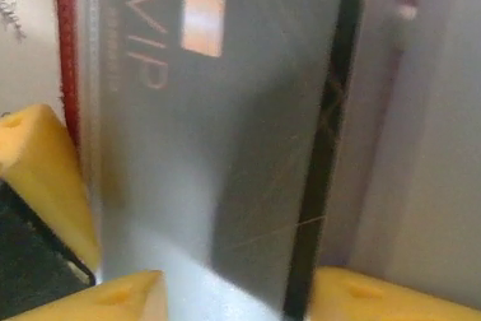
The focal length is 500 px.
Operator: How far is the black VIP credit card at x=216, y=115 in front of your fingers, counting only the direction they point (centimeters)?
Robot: Projected onto the approach axis, the distance from the fingertips to the black VIP credit card at x=216, y=115 comes to 1.1cm.
